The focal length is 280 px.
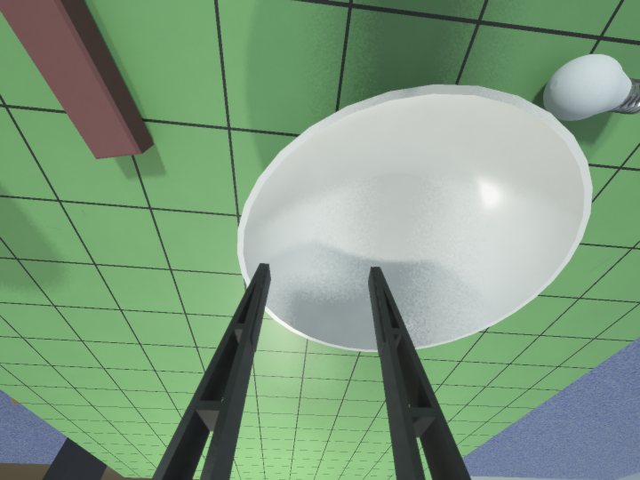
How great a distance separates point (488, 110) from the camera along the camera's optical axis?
11.2 centimetres

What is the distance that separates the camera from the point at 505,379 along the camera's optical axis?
329 mm

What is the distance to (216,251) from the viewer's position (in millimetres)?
204

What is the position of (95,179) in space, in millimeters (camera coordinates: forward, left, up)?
(168, 135, 37)

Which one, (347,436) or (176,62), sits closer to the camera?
(176,62)

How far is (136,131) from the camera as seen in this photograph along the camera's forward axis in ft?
0.460

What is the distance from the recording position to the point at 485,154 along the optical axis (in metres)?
0.142

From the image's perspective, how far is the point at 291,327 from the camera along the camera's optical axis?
18.8 centimetres

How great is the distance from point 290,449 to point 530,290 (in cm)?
51.4

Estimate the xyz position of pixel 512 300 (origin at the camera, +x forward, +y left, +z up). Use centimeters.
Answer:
(17.6, -12.2, -3.9)

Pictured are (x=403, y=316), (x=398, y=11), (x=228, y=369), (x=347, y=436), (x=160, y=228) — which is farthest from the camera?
(x=347, y=436)

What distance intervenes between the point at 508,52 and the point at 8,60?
23.2cm

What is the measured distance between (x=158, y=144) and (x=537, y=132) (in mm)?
183

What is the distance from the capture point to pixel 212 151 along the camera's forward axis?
0.516ft

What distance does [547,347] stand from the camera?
0.285m

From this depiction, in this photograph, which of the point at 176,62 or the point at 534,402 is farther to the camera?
the point at 534,402

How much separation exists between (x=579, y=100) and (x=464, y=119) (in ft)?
0.153
